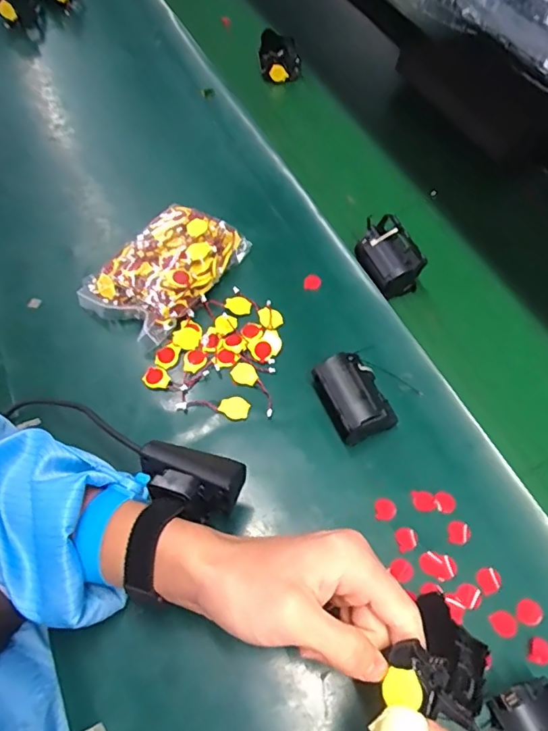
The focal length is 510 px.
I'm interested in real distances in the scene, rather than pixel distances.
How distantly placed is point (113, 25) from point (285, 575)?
0.831m

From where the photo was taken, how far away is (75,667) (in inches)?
13.08

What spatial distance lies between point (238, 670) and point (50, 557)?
0.483 ft

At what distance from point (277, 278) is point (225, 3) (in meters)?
0.818

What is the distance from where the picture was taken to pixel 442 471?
0.404m

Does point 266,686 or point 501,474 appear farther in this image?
point 501,474

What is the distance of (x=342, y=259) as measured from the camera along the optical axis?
50.7 cm

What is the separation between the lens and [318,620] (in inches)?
9.86

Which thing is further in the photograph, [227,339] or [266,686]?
[227,339]

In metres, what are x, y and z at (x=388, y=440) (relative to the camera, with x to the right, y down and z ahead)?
(0.093, 0.061, 0.418)

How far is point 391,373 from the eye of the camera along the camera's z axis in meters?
0.446

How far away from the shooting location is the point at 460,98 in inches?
24.50

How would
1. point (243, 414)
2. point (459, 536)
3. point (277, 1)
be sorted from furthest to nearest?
point (277, 1), point (243, 414), point (459, 536)

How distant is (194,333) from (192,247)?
0.082 meters

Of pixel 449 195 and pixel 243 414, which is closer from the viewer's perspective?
pixel 243 414

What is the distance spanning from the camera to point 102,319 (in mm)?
468

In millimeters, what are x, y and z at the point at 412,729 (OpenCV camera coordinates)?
(65, 172, 243)

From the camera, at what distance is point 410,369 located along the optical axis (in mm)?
451

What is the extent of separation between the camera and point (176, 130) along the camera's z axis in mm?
598

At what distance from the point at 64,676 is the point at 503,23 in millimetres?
844

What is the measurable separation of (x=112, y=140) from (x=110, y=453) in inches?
15.06

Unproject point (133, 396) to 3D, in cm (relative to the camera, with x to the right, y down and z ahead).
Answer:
(-11.8, 2.6, 42.9)

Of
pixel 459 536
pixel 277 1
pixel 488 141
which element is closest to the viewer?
pixel 459 536
